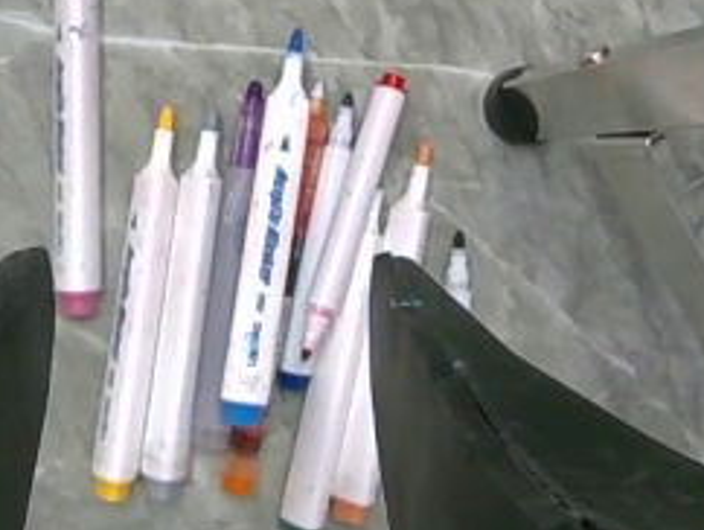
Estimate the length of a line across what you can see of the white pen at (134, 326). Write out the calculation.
True size ≈ 11.1 cm
Edge pixels: (110, 502), (165, 110)
Size in pixels = √((165 − 110)² + (502 − 110)²) = 396 px
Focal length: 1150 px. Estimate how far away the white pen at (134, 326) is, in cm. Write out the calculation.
Depth = focal length × true size ÷ size in pixels = 1150 × 11.1 ÷ 396 = 32.2 cm
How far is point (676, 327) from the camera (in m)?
0.352
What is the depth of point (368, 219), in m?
0.331
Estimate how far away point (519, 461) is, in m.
0.081
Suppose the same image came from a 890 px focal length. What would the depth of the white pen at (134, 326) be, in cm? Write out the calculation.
Depth = focal length × true size ÷ size in pixels = 890 × 11.1 ÷ 396 = 24.9 cm
